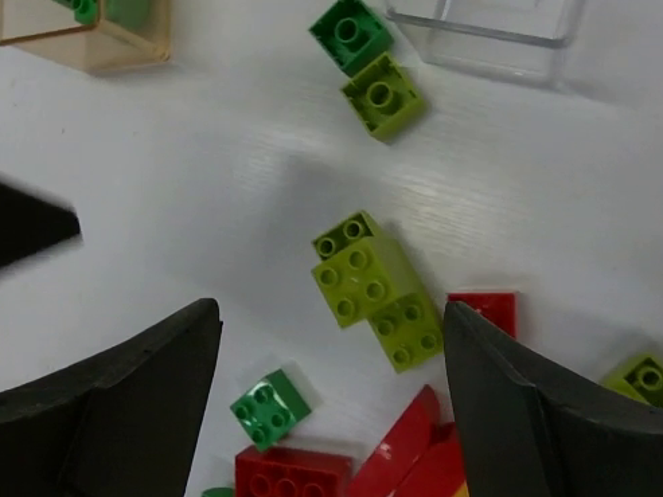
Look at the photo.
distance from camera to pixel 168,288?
Around 34.2cm.
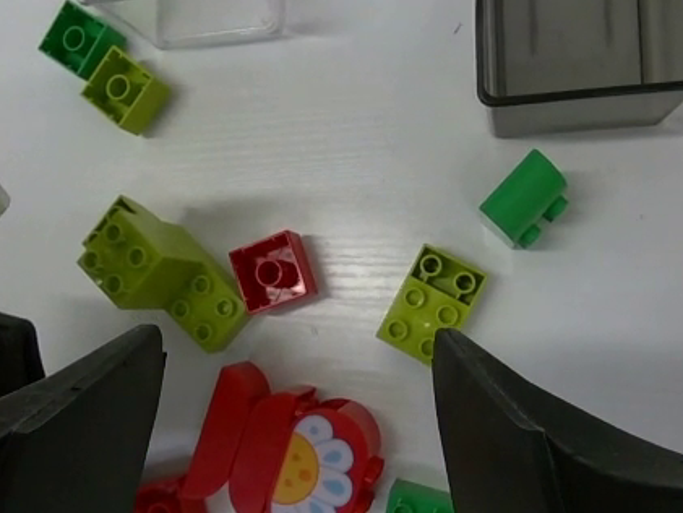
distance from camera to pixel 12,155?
Around 36.1cm.
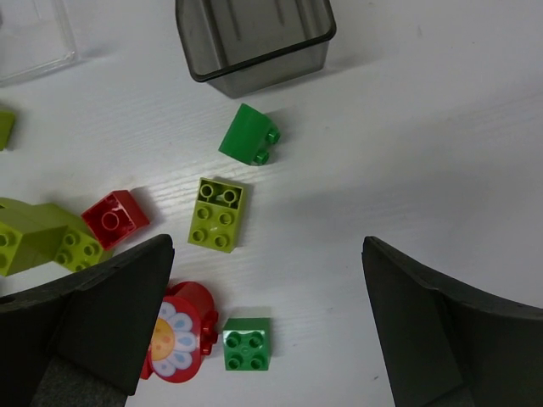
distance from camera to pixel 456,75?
Around 22.3cm.
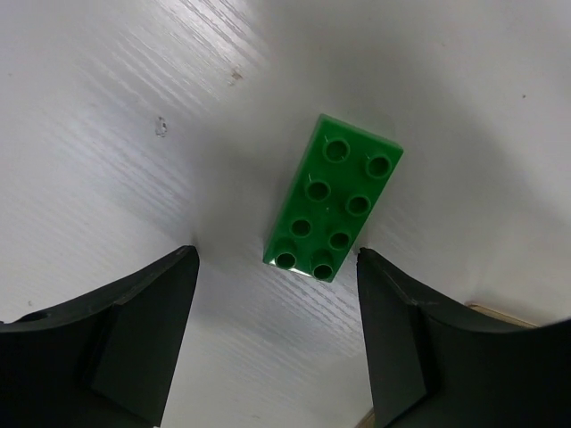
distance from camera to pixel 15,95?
Around 12.3cm.
